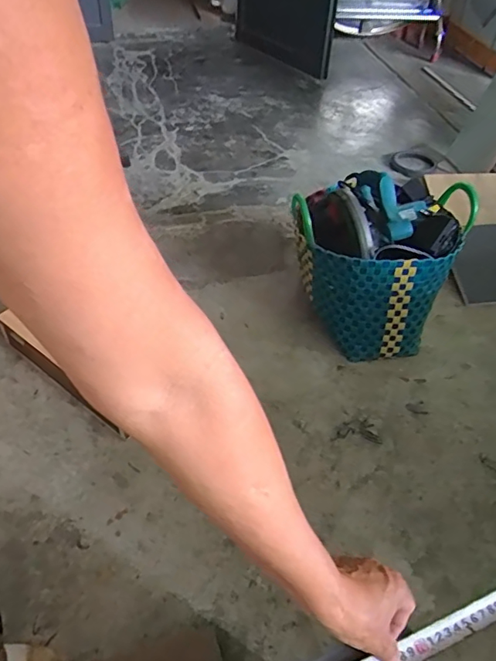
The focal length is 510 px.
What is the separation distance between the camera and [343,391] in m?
1.233

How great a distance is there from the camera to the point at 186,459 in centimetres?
31.1

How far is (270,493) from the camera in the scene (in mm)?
332

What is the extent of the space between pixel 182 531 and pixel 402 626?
0.637 metres

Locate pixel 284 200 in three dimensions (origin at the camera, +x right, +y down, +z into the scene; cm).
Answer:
(12.0, -42.4, 166.0)

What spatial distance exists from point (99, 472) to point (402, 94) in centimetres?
180.7

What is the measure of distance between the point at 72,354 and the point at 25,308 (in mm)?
32

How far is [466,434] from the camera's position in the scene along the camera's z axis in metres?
1.116

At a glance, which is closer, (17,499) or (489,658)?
(489,658)

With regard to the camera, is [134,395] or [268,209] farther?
[268,209]

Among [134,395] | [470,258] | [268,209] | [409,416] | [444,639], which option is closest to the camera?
[134,395]

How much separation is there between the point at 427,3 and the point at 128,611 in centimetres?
220.1

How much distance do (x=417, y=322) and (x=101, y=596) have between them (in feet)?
2.882

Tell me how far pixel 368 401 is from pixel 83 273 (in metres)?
1.056

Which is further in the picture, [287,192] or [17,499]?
[287,192]

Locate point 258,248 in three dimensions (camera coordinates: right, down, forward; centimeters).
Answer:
(3.3, -26.3, 162.5)

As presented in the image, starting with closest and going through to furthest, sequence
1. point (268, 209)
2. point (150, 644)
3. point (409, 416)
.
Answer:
point (150, 644), point (409, 416), point (268, 209)

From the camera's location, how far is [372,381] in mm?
1246

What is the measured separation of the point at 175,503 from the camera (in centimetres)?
104.7

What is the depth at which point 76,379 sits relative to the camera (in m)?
0.272

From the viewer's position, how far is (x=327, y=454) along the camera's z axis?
1122 mm

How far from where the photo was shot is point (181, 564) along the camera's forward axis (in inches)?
38.01

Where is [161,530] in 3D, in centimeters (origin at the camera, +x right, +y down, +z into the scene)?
(-17.0, 39.6, 100.6)
